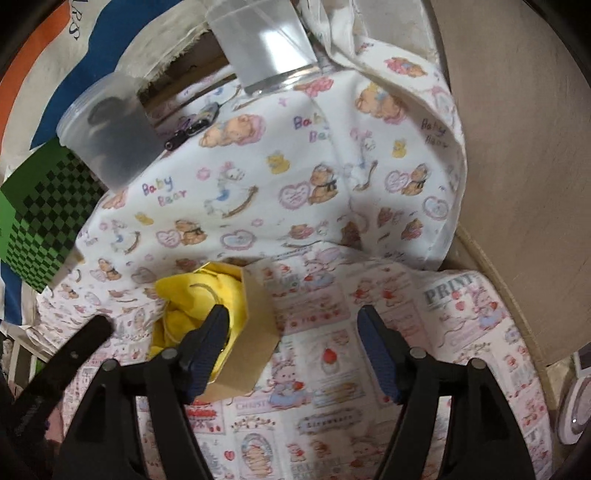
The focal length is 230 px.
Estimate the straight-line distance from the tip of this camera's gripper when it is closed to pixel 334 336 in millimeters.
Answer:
57

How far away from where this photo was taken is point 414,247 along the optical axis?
0.261 meters

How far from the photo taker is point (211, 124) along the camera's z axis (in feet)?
0.482

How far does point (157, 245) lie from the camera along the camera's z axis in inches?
8.03

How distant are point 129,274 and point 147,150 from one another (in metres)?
0.147

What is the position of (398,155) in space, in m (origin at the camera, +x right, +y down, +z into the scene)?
(0.091, -0.082, 0.171)

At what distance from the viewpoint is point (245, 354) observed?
0.460 ft

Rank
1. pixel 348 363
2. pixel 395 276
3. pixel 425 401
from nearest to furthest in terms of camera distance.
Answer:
pixel 425 401, pixel 348 363, pixel 395 276

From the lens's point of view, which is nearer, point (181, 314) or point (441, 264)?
point (181, 314)

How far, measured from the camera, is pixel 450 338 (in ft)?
0.442

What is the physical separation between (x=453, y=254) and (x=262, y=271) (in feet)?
0.747

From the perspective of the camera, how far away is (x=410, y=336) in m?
0.147

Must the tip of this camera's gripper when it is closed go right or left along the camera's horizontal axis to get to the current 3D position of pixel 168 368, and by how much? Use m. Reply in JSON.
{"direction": "left", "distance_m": 0.045}

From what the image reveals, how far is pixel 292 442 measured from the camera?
0.115m

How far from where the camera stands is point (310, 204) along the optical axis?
0.648 ft

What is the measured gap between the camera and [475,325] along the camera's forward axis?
0.428 ft

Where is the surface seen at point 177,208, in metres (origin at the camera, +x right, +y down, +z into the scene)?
(-0.098, -0.034, 0.171)

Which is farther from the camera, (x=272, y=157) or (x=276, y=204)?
(x=276, y=204)

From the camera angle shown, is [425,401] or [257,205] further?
[257,205]

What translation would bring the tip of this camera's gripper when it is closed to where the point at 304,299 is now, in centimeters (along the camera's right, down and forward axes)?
(0.8, 0.8, 6.8)

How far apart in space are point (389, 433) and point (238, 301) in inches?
5.87

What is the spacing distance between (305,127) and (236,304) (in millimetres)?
141

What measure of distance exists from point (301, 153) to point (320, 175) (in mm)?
27

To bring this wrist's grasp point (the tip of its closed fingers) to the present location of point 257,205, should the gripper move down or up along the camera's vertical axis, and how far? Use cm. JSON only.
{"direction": "up", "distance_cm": 7.3}

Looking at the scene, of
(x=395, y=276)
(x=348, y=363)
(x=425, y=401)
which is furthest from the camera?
(x=395, y=276)

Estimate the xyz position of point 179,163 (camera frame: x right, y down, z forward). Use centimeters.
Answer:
(-8.7, -6.6, 14.7)

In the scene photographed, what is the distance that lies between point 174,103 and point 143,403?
34.6 cm
